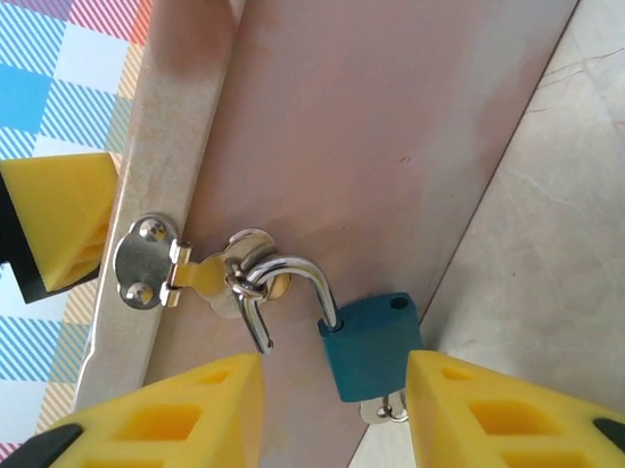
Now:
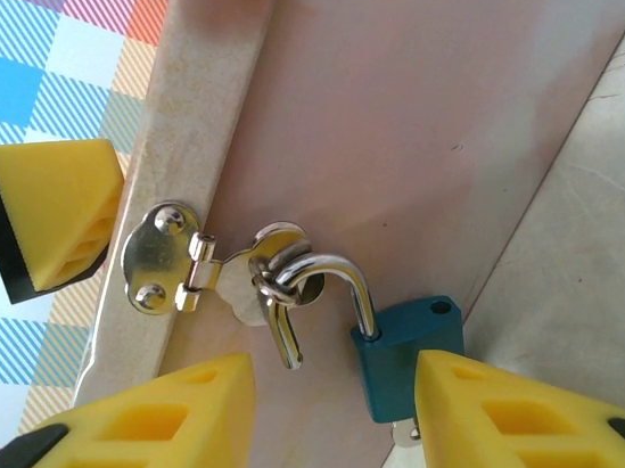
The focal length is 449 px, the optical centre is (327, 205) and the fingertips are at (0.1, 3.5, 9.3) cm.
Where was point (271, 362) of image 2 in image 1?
[246, 348]
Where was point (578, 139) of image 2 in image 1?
[516, 148]
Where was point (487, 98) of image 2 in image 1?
[430, 114]
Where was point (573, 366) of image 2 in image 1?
[508, 349]
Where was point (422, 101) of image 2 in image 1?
[371, 119]
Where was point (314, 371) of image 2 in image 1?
[287, 358]
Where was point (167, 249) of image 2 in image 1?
[151, 254]
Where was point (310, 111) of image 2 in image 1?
[274, 131]
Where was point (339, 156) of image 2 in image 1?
[302, 169]
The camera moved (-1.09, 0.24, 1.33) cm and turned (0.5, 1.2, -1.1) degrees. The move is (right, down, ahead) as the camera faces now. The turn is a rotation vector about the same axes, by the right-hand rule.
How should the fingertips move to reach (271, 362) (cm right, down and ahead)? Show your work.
Match in image 1: (246, 348)
Lens distortion: small
With the camera's turn undone = (246, 348) rotated by (-0.5, -1.2, 1.1) degrees = (233, 351)
Disparity in x = 233 − 271 = -38 px
Pixels from centre = 233 − 327 = -94 px
Depth = (focal length × move right − pixels from centre × move ahead) / disparity = (449 × (-1.09) − (-94) × 1.33) / (-38) = (-489.41 − (-125.02)) / (-38) = -364.39 / (-38) = 9.6 cm
Right of the camera = (x − centre x) × depth / focal length = (271 − 327) × 9.6 / 449 = -1.2 cm
Down from the camera = (y − centre y) × depth / focal length = (362 − 205) × 9.6 / 449 = 3.4 cm
Offset = (right, down, depth) − fingertips = (-1.2, 3.4, 9.6) − (0.1, 3.5, 9.3) = (-1.3, -0.1, 0.3) cm
Between the fingers? yes
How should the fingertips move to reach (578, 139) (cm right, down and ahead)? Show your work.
Match in image 1: (516, 148)
Lens distortion: small
With the camera's turn undone = (516, 148) rotated by (-0.5, -1.2, 1.1) degrees = (506, 156)
Disparity in x = 506 − 578 = -72 px
Pixels from centre = 506 − 327 = 179 px
Depth = (focal length × move right − pixels from centre × move ahead) / disparity = (449 × (-1.09) − 179 × 1.33) / (-72) = (-489.41 − 238.07) / (-72) = -727.48 / (-72) = 10.1 cm
Right of the camera = (x − centre x) × depth / focal length = (578 − 327) × 10.1 / 449 = 5.6 cm
Down from the camera = (y − centre y) × depth / focal length = (139 − 205) × 10.1 / 449 = -1.5 cm
Offset = (right, down, depth) − fingertips = (5.6, -1.5, 10.1) − (0.1, 3.5, 9.3) = (5.5, -5.0, 0.8) cm
Between the fingers? no
